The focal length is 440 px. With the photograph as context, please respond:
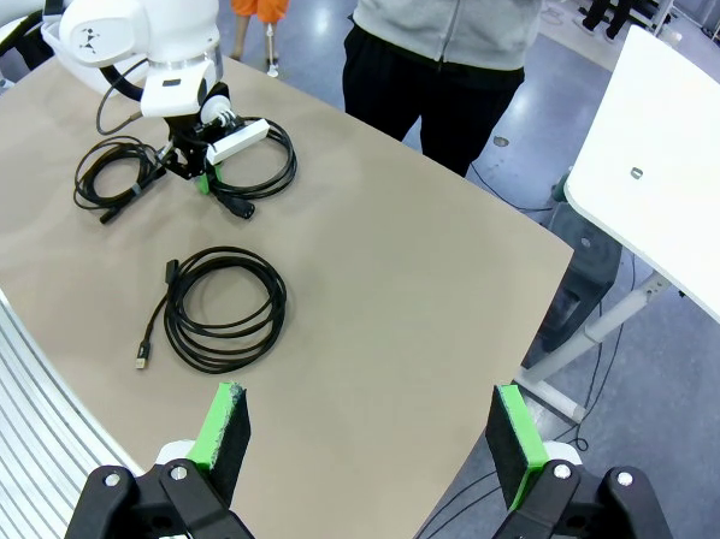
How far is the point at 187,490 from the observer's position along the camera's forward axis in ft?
0.261

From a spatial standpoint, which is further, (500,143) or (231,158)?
(500,143)

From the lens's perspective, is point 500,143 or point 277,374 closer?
point 277,374

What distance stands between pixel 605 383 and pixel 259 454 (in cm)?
143.9

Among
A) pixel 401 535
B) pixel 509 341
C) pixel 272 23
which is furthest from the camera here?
pixel 272 23

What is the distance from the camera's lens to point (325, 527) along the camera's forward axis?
15.93 inches

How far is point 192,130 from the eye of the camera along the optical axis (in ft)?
1.471

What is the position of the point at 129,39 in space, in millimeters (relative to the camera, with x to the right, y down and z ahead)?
(-231, -234, 353)

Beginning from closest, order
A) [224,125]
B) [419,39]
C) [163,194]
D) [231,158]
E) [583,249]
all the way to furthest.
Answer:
[224,125]
[163,194]
[231,158]
[419,39]
[583,249]

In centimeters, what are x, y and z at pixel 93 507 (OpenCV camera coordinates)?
(-5.6, 5.0, 7.0)

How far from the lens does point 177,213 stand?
586 mm

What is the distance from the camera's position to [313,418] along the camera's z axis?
46.4cm

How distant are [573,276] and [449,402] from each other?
0.874 meters

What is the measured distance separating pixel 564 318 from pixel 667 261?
0.706 m

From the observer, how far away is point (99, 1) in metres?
0.318

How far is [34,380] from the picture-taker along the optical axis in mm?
444

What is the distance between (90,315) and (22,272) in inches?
6.50

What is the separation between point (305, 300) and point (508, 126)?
6.377ft

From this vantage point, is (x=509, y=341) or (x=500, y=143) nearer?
(x=509, y=341)

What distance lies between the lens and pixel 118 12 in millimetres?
326

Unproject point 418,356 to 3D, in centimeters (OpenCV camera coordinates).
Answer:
(7.0, 10.4, 51.2)

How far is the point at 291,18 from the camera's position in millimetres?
2526

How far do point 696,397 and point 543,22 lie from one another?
2936mm
